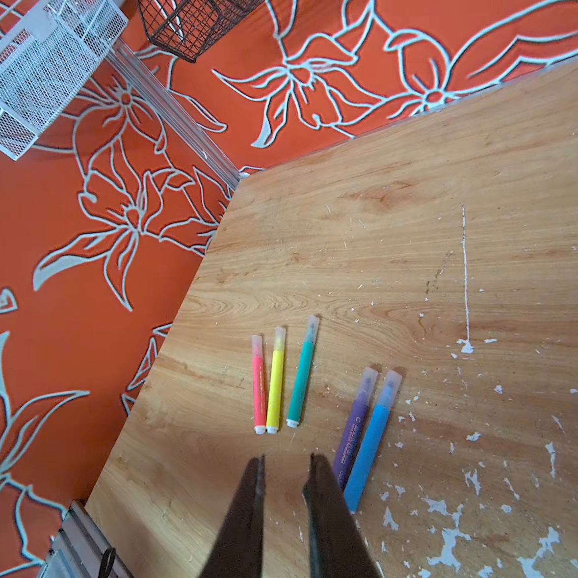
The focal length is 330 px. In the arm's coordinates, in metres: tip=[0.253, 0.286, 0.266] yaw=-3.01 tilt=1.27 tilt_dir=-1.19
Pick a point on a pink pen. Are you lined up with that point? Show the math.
Pink pen: at (257, 338)
Where the gripper would land if lowered straight down: (493, 541)
Error right in the picture ≈ -0.232 m
Error up in the picture ≈ 0.244 m
Picture right, in the arm's axes = (cos(yaw), sin(yaw)) = (cos(-3.01), sin(-3.01)) = (-0.991, -0.131)
Picture up, in the arm's axes = (-sin(yaw), cos(yaw)) = (0.131, -0.991)
Move = error right · picture right + error up · picture up = -0.232 · (-0.991, -0.131) + 0.244 · (0.131, -0.991) = (0.262, -0.211) m
Goal = tip + move = (0.253, 0.286) + (0.262, -0.211) = (0.515, 0.075) m
Distance to move = √(0.262² + (-0.211)²) = 0.336 m
Lined up (within 0.02 m)? 0.336 ≥ 0.02, so no
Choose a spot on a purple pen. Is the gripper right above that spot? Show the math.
Purple pen: at (362, 399)
Where the gripper would land if lowered straight down: (493, 541)
Error right in the picture ≈ -0.080 m
Error up in the picture ≈ 0.118 m
Picture right, in the arm's axes = (cos(yaw), sin(yaw)) = (cos(-3.01), sin(-3.01)) = (-0.991, -0.131)
Picture up, in the arm's axes = (-sin(yaw), cos(yaw)) = (0.131, -0.991)
Move = error right · picture right + error up · picture up = -0.080 · (-0.991, -0.131) + 0.118 · (0.131, -0.991) = (0.095, -0.106) m
Goal = tip + move = (0.253, 0.286) + (0.095, -0.106) = (0.348, 0.180) m
Distance to move = √(0.095² + (-0.106)²) = 0.142 m
Lined up (within 0.02 m)? 0.142 ≥ 0.02, so no
